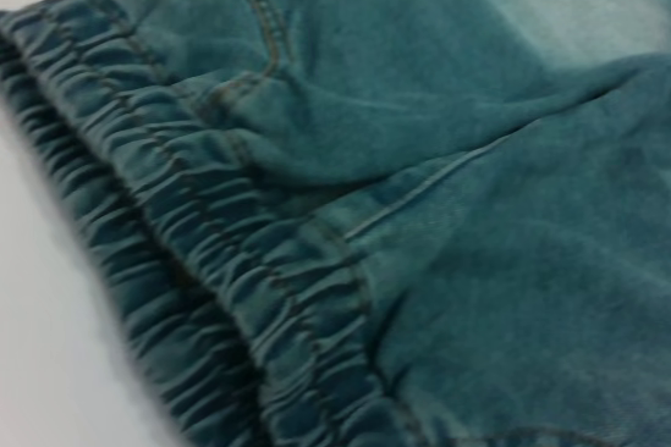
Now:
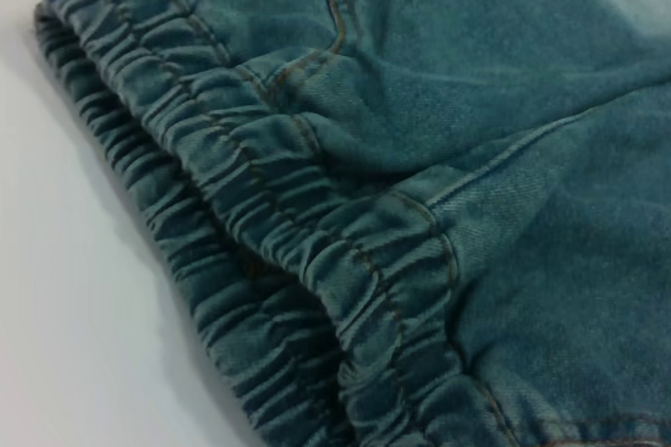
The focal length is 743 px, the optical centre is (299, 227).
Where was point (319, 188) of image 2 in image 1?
[247, 200]
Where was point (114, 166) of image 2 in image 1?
[52, 176]
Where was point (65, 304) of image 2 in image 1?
[0, 301]
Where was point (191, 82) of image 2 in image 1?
[128, 97]
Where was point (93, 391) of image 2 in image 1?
[25, 383]
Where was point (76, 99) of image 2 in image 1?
[17, 111]
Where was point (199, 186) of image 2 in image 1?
[133, 193]
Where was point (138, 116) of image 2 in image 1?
[76, 127]
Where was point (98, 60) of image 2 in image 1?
[39, 74]
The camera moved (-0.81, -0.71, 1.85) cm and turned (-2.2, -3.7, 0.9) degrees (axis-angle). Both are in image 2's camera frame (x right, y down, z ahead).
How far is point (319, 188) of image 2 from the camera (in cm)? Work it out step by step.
Match in image 1: (247, 200)
Lens distortion: small
With the camera's turn undone = (247, 200) rotated by (2.2, 3.7, -0.9) degrees = (294, 172)
Shift in x = 294 − 319 = -25 px
Pixels from centre = 294 − 299 = -5 px
Depth = (focal length × move right − pixels from centre × move ahead) / shift = (743 × (-0.81) − (-5) × 1.85) / (-25) = (-601.83 − (-9.25)) / (-25) = -592.58 / (-25) = 23.7 cm
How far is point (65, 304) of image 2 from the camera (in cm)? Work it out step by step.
Match in image 1: (0, 301)
Lens distortion: small
With the camera's turn undone = (0, 301) rotated by (2.2, 3.7, -0.9) degrees = (56, 275)
Shift in y = 275 − 304 = -29 px
Pixels from centre = 275 − 227 = 48 px
Depth = (focal length × move down − pixels from centre × move ahead) / shift = (743 × (-0.71) − 48 × 1.85) / (-29) = (-527.53 − 88.8) / (-29) = -616.33 / (-29) = 21.3 cm
